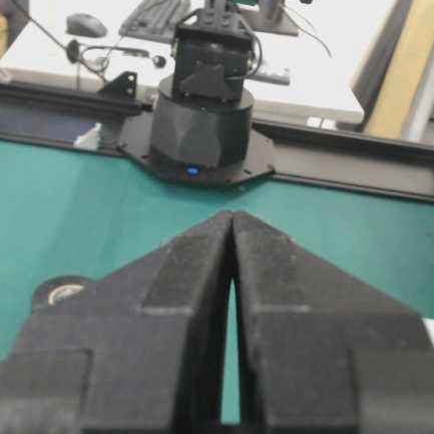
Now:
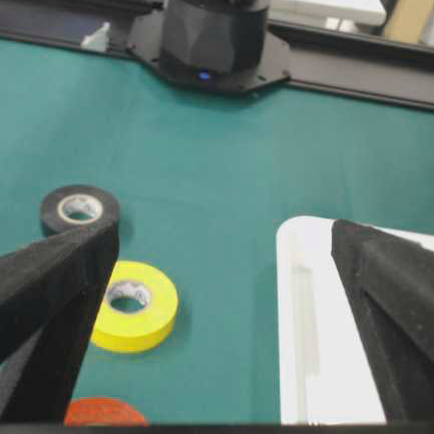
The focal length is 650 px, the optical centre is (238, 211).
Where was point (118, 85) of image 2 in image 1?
[110, 181]
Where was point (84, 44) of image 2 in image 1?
[77, 143]
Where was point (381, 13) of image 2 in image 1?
[360, 113]
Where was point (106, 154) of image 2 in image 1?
[98, 246]
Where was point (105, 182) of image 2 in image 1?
[97, 273]
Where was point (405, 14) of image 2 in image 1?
[383, 114]
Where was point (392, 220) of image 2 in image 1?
hidden
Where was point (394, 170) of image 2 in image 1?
[379, 257]
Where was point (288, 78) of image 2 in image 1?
[272, 172]
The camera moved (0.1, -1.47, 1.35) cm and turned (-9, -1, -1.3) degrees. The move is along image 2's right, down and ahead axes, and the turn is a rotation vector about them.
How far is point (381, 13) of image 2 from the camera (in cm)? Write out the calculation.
Same point in image 1: (360, 113)
Lens distortion: small
With the camera's turn undone = (360, 113) rotated by (9, 1, 1.3) degrees = (380, 8)
Parallax in y = 8 - 13 = -5 px, too small to triangulate
Depth by eye: about 116.8 cm
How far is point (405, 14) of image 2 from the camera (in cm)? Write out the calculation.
Same point in image 1: (383, 114)
Lens distortion: small
With the camera's turn undone = (383, 114) rotated by (9, 1, 1.3) degrees = (404, 9)
Parallax in y = 9 - 14 = -5 px, too small to triangulate
Depth by eye: about 233.2 cm
